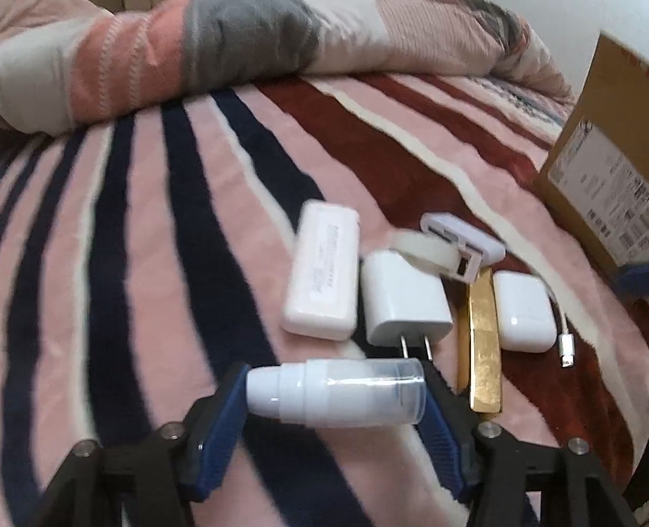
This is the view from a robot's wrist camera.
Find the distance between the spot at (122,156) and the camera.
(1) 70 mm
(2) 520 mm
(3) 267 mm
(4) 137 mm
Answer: (3) 267 mm
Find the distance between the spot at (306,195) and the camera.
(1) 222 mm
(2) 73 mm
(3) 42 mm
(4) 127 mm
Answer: (1) 222 mm
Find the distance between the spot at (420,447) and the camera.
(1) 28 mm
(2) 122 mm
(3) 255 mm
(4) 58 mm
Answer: (2) 122 mm
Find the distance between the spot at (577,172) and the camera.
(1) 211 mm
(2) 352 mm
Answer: (1) 211 mm
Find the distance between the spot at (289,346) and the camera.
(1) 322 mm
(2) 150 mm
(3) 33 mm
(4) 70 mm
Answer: (2) 150 mm
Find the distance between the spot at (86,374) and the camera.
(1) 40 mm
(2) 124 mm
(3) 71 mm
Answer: (2) 124 mm
